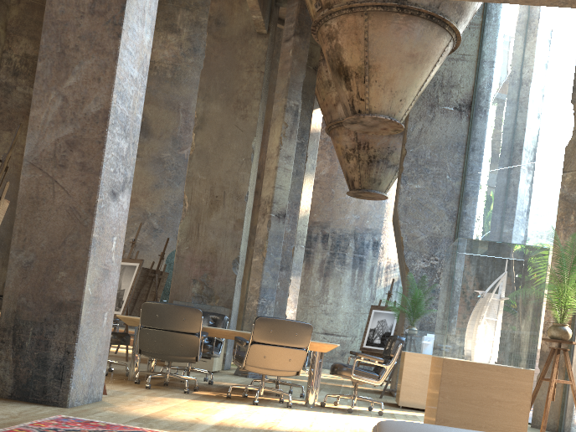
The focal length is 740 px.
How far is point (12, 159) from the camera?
20.4 meters

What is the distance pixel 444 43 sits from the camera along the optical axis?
9878mm

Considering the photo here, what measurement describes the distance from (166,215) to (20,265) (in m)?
14.2

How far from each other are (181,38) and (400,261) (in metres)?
10.7

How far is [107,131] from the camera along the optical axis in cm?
541

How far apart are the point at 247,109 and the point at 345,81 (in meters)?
3.05

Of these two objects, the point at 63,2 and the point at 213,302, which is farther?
the point at 213,302

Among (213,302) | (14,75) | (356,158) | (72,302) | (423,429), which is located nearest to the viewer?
(423,429)

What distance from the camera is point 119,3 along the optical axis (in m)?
5.56

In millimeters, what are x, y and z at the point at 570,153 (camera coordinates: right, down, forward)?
(3509, -754, 9492)

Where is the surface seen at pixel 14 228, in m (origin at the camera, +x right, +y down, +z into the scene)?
(-2.01, 0.09, 5.35)

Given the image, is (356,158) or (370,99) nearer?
(370,99)

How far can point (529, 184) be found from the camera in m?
27.2

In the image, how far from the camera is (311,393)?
7.67 meters

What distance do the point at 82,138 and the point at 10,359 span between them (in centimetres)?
169

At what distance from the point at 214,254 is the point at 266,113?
356 inches

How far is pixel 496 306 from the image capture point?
3351cm

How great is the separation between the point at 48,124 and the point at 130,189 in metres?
0.87

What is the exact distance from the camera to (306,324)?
23.8ft

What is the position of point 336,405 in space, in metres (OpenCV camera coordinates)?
(0.56, 2.16, 8.24)

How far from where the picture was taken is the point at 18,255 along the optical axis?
17.4 ft

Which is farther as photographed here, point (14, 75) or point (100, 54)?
point (14, 75)

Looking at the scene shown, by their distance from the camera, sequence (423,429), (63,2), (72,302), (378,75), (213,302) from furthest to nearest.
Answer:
(213,302) > (378,75) > (63,2) > (72,302) > (423,429)
